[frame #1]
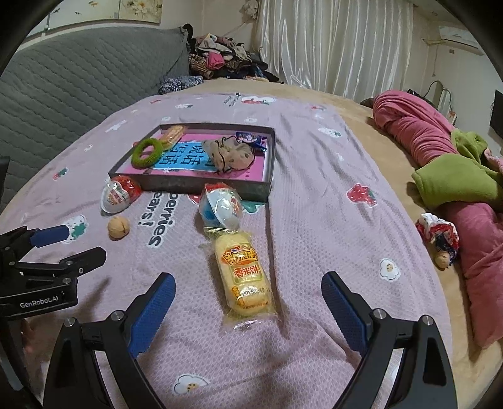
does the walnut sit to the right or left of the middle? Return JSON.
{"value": "left"}
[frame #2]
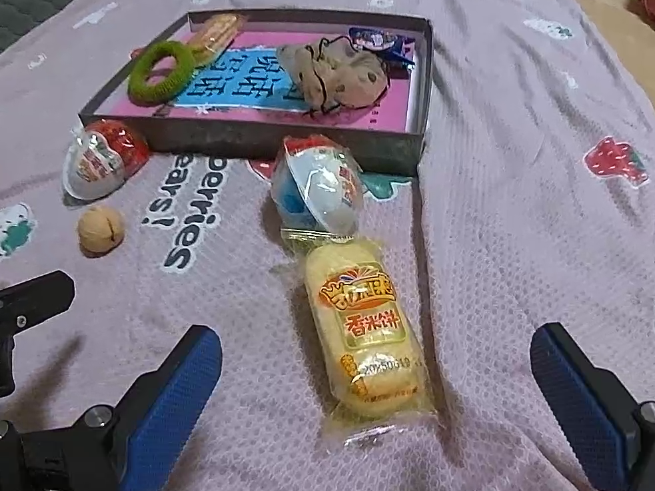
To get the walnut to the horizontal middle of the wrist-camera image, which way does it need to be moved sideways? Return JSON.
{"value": "right"}
